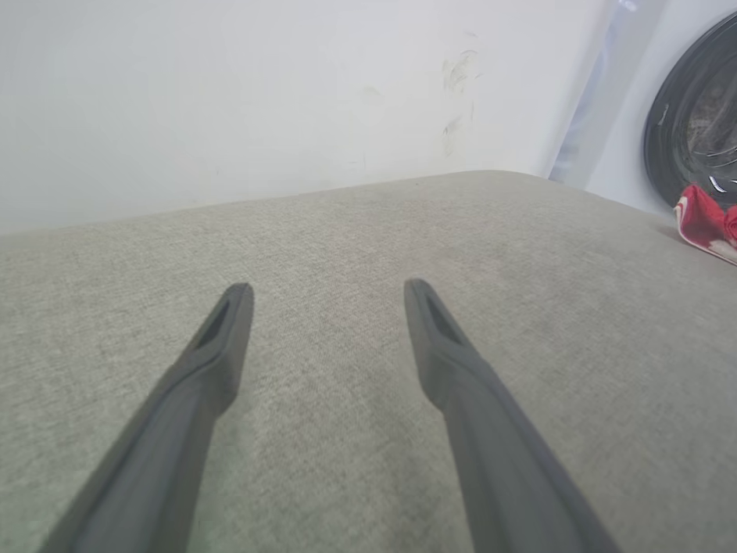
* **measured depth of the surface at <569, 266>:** 10.1 inches.
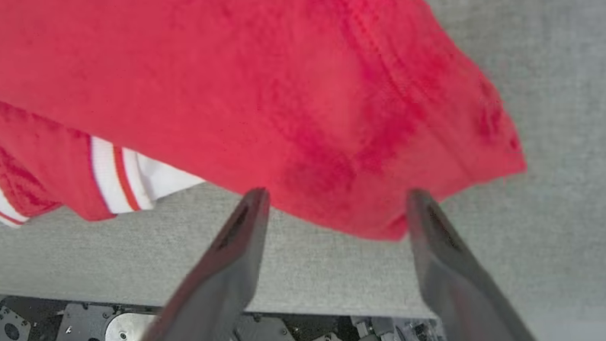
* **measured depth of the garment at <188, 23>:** 4.8 inches.
